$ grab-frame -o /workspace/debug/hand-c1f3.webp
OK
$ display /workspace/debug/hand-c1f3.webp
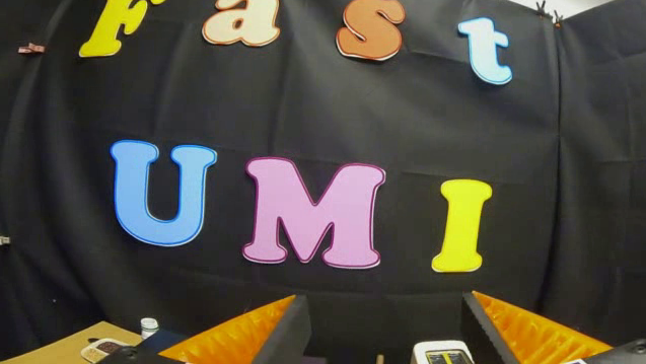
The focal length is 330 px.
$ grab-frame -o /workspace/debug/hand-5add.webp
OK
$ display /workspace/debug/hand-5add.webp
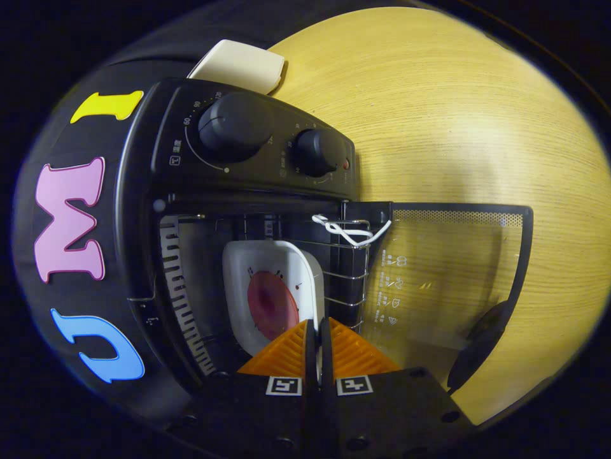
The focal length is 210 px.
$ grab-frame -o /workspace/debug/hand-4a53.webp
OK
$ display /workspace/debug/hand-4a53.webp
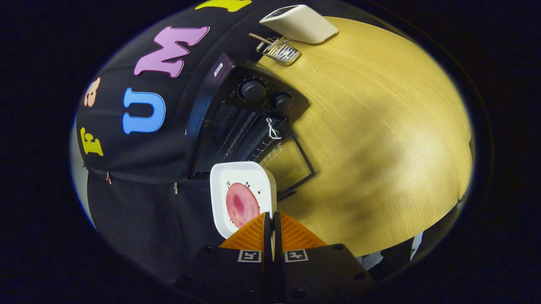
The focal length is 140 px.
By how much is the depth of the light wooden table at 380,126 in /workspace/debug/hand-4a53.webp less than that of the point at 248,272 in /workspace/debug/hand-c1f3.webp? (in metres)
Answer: 0.682m.
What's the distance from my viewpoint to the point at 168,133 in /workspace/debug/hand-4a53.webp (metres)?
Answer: 0.698m.
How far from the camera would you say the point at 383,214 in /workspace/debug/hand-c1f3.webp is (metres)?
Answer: 0.878m.
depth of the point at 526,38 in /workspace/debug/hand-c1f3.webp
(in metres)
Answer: 0.950m.
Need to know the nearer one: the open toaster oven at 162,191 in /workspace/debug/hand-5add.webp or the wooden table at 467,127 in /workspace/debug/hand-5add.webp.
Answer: The open toaster oven.
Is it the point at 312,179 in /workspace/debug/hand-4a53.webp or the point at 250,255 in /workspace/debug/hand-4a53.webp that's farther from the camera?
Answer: The point at 312,179 in /workspace/debug/hand-4a53.webp.
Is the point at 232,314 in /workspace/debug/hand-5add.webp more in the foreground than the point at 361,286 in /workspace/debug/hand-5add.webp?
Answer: No.
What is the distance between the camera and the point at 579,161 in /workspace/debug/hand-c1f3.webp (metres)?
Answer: 0.846m.
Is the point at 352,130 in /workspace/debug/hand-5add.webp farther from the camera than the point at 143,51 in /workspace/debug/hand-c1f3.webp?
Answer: No.
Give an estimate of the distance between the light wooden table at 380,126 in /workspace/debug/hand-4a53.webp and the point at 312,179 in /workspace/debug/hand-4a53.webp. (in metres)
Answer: 0.185m.
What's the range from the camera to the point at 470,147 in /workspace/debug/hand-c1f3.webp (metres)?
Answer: 0.901m.
